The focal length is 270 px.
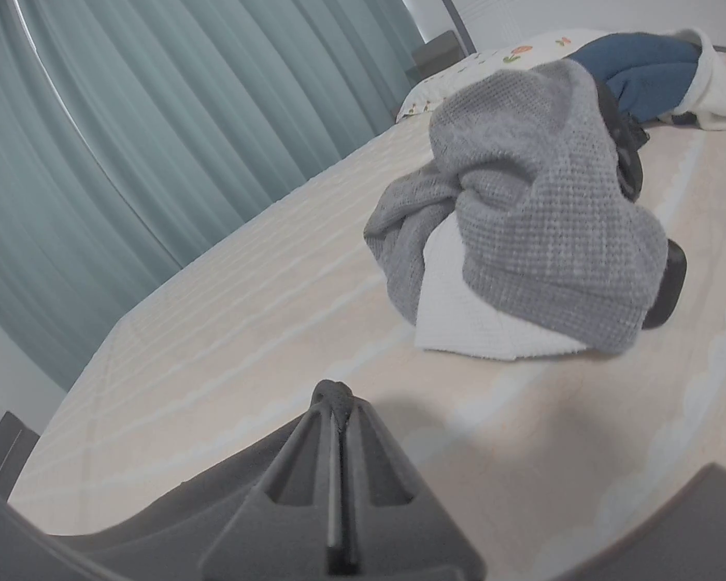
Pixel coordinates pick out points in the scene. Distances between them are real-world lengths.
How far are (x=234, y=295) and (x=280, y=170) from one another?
3.129ft

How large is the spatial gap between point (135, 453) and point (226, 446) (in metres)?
0.157

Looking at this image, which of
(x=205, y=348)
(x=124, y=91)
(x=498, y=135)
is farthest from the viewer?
(x=124, y=91)

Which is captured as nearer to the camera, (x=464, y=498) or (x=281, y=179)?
(x=464, y=498)

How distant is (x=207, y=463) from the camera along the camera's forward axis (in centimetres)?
17.0

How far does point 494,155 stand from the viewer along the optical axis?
11.9 cm

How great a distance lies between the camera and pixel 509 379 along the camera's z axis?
131mm

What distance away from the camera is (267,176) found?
1.142m

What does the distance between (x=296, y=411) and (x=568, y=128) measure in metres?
0.221

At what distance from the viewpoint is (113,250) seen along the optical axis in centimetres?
102.5

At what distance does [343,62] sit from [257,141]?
571mm

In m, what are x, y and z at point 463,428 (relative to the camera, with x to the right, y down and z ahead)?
(0.051, 0.069, 0.124)

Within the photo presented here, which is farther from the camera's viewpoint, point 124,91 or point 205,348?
point 124,91

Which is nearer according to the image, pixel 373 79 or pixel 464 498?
pixel 464 498

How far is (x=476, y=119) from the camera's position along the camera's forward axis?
0.150 metres

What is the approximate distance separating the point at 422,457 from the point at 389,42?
161.6cm

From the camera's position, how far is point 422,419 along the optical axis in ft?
0.453

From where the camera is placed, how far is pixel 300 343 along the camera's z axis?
0.234 meters

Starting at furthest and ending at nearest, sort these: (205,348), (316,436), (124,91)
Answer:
1. (124,91)
2. (205,348)
3. (316,436)

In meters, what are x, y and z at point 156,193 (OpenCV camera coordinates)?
(-0.974, -0.447, 0.995)

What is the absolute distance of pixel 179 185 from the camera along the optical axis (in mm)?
1019

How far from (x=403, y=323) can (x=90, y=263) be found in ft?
5.544

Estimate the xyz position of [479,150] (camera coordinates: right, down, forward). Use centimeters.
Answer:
(6.4, -7.3, 12.8)
